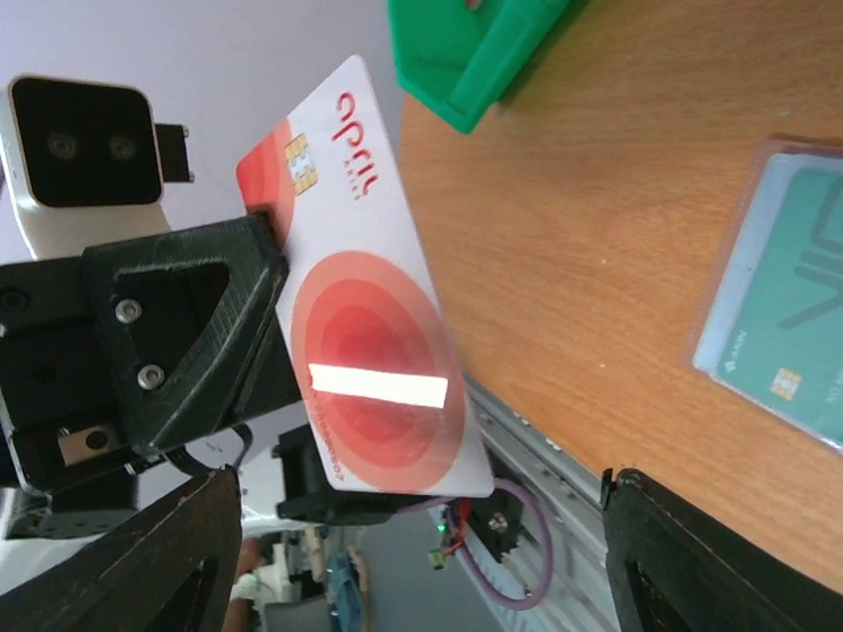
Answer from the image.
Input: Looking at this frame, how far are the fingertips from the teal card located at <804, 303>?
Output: 169 millimetres
